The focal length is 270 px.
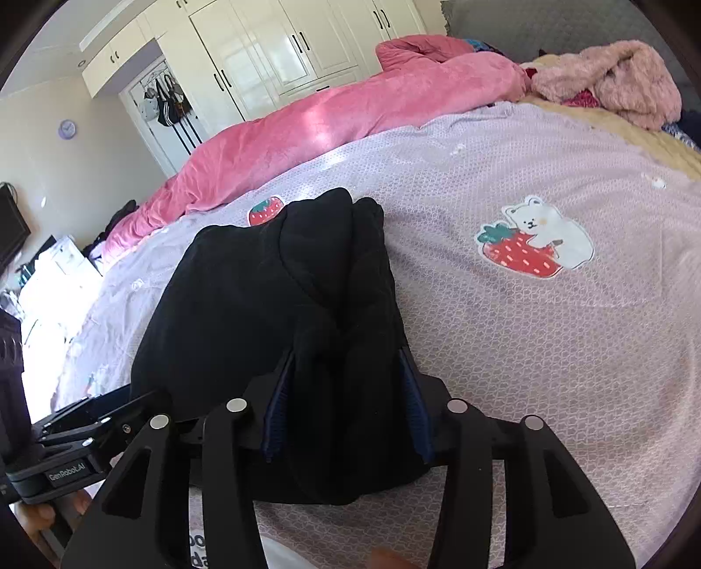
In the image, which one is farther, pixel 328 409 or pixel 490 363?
pixel 490 363

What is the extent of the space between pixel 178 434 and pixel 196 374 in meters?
0.072

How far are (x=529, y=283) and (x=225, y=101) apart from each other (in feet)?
9.249

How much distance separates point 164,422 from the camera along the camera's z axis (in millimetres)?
61

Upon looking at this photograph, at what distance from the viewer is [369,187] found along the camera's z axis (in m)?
0.288

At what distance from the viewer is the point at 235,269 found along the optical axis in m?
0.169

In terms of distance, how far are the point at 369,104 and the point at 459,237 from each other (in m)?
0.330

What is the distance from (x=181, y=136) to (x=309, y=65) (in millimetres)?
1823

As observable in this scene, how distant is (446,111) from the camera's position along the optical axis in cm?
39.0

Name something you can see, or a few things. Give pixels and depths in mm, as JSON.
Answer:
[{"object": "lilac bedsheet", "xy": [548, 350], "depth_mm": 109}, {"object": "folded black garment", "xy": [272, 307], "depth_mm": 129}]

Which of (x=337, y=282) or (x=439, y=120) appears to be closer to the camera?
(x=337, y=282)

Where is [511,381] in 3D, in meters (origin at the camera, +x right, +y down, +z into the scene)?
(0.080, 0.046, 0.109)

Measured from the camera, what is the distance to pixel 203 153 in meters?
0.510

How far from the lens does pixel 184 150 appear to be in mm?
2608

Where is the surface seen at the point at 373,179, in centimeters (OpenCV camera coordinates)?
(3.1, -13.0, 30.2)

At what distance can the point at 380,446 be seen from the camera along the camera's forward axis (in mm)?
85

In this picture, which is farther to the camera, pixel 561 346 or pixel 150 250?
pixel 150 250

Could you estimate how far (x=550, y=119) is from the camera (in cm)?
28.9
